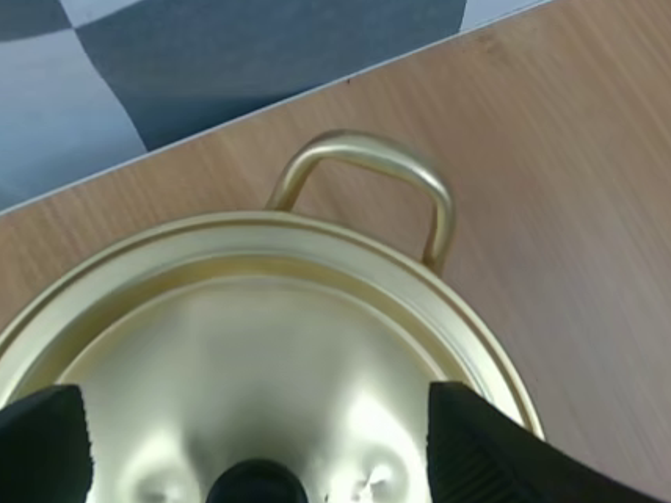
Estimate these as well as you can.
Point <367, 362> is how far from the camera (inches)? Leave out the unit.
7
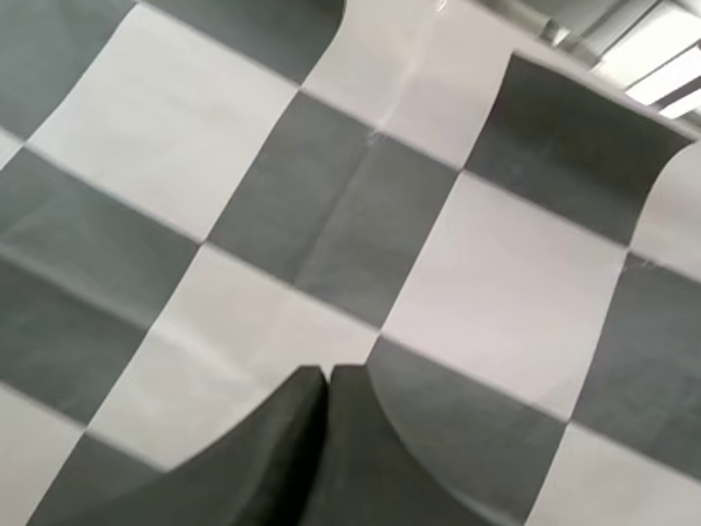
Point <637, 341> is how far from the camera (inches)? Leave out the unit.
20
